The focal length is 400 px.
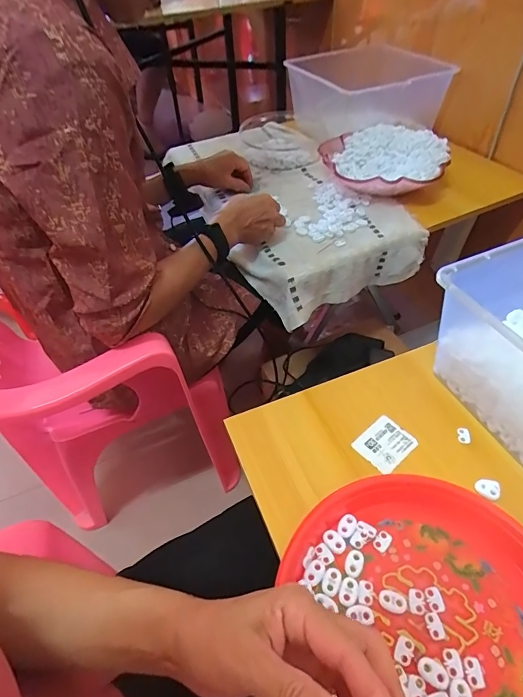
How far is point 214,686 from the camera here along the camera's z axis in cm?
22.6

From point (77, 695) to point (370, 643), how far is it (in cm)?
22.6

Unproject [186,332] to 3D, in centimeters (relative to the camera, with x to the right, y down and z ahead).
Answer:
(-12.3, -2.6, 67.0)

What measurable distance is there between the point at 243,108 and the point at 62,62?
182.6cm

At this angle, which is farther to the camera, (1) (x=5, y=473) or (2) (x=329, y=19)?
(2) (x=329, y=19)

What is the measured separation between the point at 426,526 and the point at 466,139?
827 mm

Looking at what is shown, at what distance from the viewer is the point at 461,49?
795 millimetres

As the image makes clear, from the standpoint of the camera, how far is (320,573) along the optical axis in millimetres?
358

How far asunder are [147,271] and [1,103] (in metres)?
0.208

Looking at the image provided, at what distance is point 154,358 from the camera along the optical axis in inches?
21.62

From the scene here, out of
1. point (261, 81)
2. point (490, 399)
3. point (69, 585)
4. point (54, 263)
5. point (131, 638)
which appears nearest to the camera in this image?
point (131, 638)

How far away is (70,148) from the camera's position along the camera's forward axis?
1.262 feet

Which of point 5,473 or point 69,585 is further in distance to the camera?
point 5,473

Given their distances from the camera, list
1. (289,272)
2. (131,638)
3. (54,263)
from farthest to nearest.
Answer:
(289,272), (54,263), (131,638)

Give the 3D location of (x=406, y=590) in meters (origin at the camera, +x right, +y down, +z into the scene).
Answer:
(0.125, 0.209, 0.350)

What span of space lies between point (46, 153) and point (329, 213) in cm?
47.5

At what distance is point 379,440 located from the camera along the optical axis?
44.9 centimetres

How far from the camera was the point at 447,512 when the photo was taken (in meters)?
0.384

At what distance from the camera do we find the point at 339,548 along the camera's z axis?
0.370 metres

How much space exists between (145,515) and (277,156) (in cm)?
82.1

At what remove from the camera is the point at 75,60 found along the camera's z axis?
352 millimetres

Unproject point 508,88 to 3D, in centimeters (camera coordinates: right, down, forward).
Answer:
(46.1, -48.5, 75.5)

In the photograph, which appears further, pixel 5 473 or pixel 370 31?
pixel 370 31
